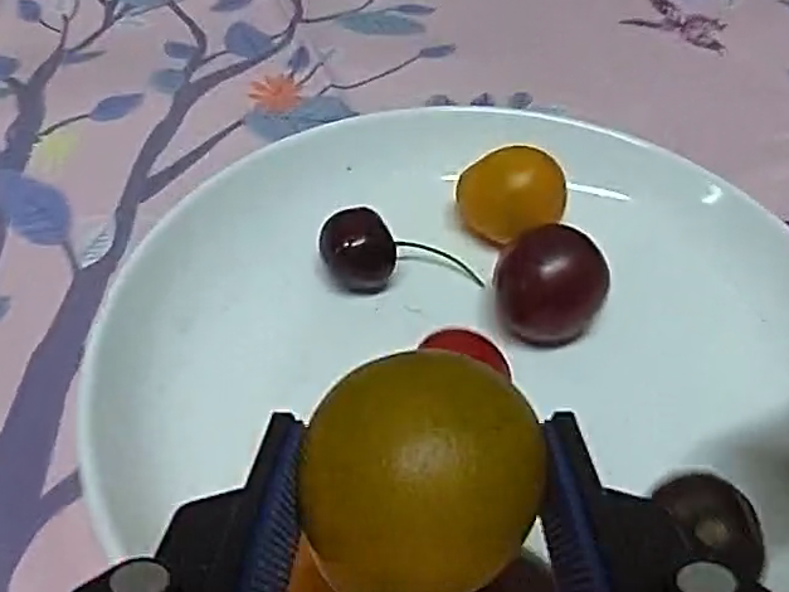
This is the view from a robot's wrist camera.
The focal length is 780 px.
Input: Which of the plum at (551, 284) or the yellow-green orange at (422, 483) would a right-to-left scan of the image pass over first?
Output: The plum
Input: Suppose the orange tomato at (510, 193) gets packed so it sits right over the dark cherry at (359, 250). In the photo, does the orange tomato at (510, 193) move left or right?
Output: Left
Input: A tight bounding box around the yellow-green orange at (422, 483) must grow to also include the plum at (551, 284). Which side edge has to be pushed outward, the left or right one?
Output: Right
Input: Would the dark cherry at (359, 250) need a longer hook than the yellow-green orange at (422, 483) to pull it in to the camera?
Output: Yes
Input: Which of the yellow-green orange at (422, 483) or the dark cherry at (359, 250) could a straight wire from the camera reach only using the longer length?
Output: The dark cherry
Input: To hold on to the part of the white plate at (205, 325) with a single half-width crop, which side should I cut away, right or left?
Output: Right
